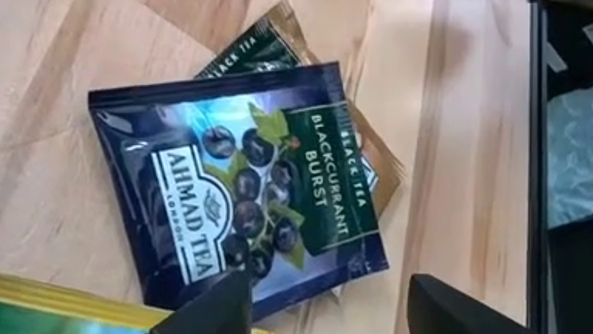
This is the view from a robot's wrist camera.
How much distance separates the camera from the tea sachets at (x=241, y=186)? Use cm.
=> approximately 13.2 centimeters
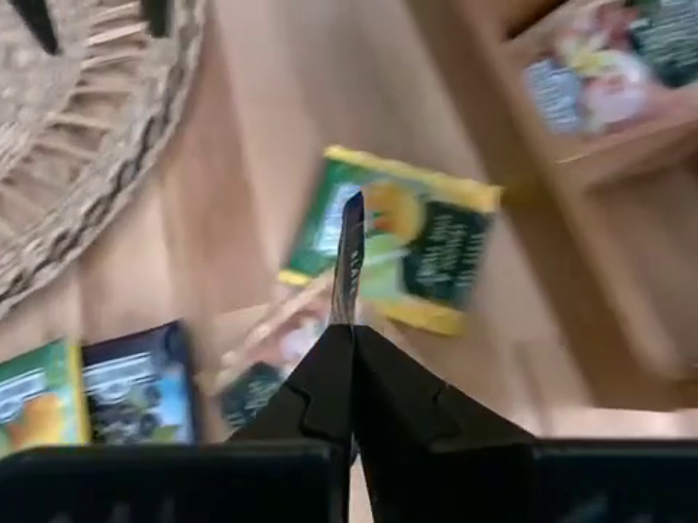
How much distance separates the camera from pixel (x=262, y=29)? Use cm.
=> approximately 23.8 centimeters
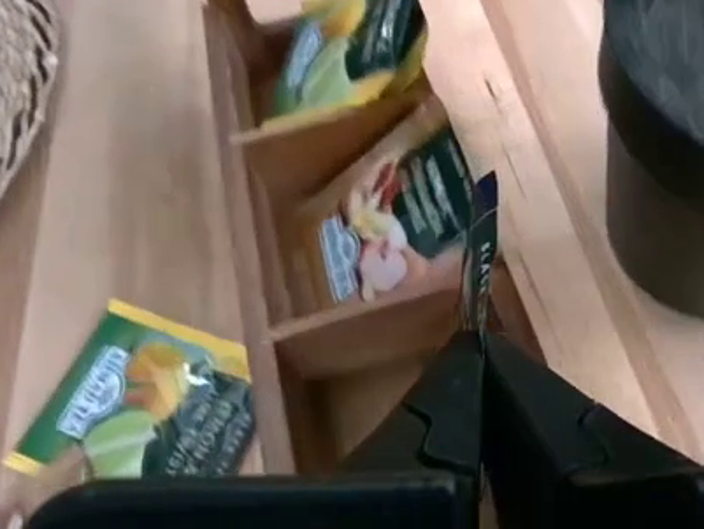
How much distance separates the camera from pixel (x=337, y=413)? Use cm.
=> approximately 19.8 centimeters
